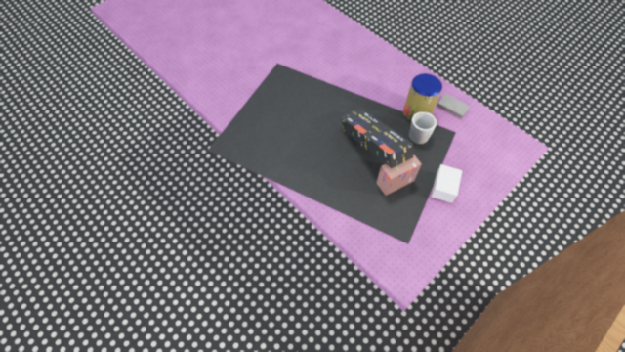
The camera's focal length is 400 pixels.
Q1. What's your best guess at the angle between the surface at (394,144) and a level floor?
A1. ~23 degrees

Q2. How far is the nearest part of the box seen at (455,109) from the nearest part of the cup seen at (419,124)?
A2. ~4 inches

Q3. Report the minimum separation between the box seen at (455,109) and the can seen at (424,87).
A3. ~1 inch

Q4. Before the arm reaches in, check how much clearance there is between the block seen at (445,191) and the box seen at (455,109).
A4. ~7 inches

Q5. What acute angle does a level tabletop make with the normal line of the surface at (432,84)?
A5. ~90 degrees

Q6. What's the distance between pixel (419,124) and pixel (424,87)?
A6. ~4 inches

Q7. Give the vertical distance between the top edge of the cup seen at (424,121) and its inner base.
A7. ~2 inches

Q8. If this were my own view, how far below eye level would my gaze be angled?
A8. ~59 degrees

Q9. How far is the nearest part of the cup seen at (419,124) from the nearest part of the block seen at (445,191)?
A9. ~3 inches

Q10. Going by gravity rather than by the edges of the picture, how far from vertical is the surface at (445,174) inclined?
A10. ~90 degrees

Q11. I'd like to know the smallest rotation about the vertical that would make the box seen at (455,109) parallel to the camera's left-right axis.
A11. ~38 degrees

